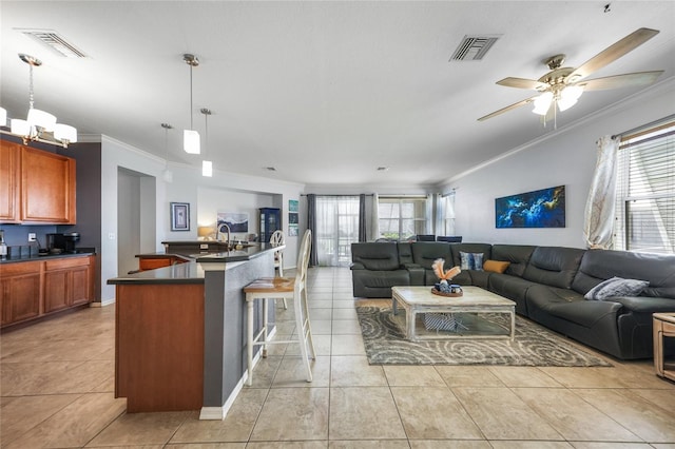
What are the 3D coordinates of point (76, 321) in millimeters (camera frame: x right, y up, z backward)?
(-3372, -1260, -3354)

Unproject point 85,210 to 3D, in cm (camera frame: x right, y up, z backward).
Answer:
(-388, 22, -400)

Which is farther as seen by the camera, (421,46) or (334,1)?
(421,46)

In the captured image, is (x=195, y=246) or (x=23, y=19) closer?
(x=23, y=19)

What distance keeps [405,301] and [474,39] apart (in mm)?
2443

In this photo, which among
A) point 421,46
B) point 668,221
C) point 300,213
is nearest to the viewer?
point 421,46

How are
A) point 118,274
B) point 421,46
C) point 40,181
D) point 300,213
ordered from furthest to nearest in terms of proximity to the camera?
point 300,213 → point 118,274 → point 40,181 → point 421,46

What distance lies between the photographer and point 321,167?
5914 millimetres

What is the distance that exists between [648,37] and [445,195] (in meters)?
6.60

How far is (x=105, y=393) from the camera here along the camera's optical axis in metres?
1.92

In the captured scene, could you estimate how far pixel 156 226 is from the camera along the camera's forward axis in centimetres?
518

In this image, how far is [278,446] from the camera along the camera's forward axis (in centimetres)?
146

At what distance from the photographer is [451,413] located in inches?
67.2

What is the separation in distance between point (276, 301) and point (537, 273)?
4.01m

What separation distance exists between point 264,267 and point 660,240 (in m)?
4.28

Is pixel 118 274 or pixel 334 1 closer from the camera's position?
pixel 334 1

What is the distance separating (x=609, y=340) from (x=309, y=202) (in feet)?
22.7

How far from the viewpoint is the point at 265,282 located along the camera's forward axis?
2.29 m

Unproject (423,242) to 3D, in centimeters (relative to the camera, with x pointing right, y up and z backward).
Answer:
(178, -38, -537)

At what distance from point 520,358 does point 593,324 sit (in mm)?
806

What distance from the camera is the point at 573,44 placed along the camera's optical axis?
79.0 inches

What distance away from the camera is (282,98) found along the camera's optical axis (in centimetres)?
282

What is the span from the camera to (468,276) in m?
4.45
